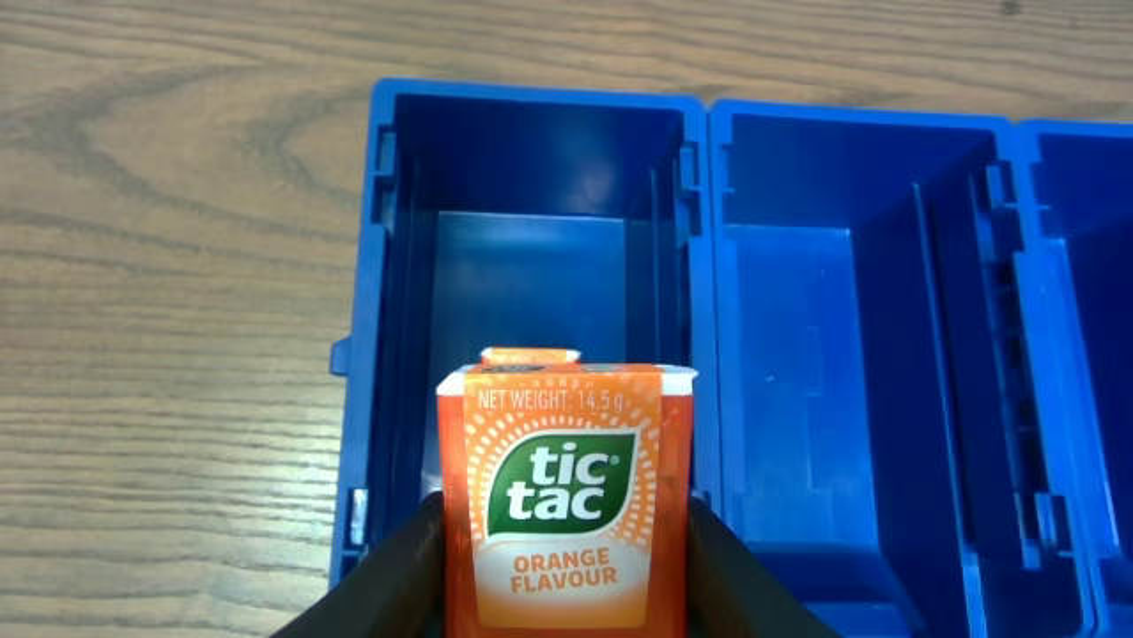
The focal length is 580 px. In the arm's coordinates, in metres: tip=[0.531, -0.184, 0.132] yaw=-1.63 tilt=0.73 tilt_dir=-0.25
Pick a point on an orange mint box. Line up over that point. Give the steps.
Orange mint box: pixel (567, 505)
Where the gripper would land: (555, 533)
Error right in the image ≈ 0.000 m
Error up in the image ≈ 0.006 m
Image right, in the arm's axes = (cos(yaw), sin(yaw)) = (cos(-1.63), sin(-1.63)) = (-0.059, -0.998)
Image up, in the arm's axes = (-sin(yaw), cos(yaw)) = (0.998, -0.059)
Move = error right × image right + error up × image up = 0.000 × (-0.059, -0.998) + 0.006 × (0.998, -0.059) = (0.006, 0.000) m
New position = tip + move = (0.531, -0.184) + (0.006, 0.000) = (0.537, -0.184) m
Distance to move = √(0.006² + 0.000²) = 0.006 m
Lined up already (within 0.02 m)? 0.006 < 0.02, so yes
